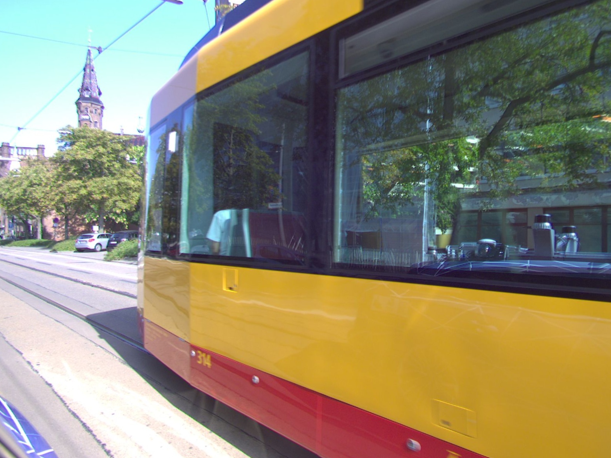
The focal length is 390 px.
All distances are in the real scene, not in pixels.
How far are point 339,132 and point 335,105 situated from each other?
23cm

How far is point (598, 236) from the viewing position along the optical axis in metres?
3.19

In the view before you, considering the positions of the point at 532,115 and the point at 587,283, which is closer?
the point at 587,283

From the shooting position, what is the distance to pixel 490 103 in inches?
58.8

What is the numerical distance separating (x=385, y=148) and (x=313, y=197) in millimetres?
2744

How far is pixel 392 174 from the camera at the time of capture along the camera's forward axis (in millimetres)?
4559

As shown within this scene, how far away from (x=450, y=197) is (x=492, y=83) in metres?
0.46

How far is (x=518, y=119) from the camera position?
3.66m

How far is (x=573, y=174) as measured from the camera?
335cm

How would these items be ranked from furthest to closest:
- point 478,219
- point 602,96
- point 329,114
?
point 602,96 → point 329,114 → point 478,219

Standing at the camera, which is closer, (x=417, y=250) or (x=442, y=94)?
(x=442, y=94)

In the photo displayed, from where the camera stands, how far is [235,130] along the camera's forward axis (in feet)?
8.52

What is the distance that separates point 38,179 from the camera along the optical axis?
4965cm

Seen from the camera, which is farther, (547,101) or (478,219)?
(547,101)

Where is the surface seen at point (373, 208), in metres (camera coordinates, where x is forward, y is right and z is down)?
(4.51, 0.81, -0.23)

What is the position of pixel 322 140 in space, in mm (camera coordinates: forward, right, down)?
(2135, 97, -477)

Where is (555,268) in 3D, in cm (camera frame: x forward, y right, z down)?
(344, 228, 35)

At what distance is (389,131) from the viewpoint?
4.44 meters

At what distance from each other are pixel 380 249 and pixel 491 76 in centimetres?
263

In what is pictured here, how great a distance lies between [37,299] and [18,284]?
3842 mm

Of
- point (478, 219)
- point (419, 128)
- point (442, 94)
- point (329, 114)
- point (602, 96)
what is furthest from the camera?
point (419, 128)

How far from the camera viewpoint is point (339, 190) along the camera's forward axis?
2.00 m

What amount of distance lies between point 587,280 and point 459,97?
8.82ft
